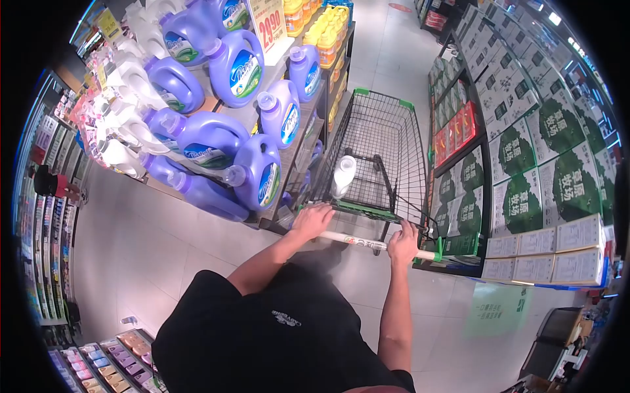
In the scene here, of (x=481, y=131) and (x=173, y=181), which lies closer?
(x=173, y=181)

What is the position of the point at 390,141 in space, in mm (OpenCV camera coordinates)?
(443, -428, 1192)

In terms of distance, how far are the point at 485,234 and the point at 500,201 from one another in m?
0.177

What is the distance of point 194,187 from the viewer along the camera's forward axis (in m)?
0.493

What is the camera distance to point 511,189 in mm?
598

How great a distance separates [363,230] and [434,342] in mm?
1327

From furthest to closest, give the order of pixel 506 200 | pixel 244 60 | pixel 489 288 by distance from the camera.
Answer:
pixel 489 288, pixel 506 200, pixel 244 60

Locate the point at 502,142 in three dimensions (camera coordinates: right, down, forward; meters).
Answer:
(0.910, -0.331, 0.656)

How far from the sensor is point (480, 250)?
2.406ft

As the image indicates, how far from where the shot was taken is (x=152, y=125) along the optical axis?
486mm

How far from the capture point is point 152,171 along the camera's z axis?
1.716 feet

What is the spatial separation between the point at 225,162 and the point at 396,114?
3.344 feet

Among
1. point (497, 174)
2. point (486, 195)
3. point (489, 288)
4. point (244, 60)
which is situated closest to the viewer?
point (244, 60)

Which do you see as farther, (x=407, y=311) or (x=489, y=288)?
(x=489, y=288)

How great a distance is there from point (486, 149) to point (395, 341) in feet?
3.498

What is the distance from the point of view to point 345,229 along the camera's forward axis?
1.575 metres

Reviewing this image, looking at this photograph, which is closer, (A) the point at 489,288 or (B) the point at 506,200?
(B) the point at 506,200

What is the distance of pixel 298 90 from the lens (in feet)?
2.276

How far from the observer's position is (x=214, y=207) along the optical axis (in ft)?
1.744

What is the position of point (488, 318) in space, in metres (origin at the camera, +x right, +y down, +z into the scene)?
(1.793, 1.183, 1.350)

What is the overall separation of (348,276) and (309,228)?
1019 millimetres

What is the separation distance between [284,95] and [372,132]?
792mm

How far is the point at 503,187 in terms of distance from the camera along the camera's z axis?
663mm
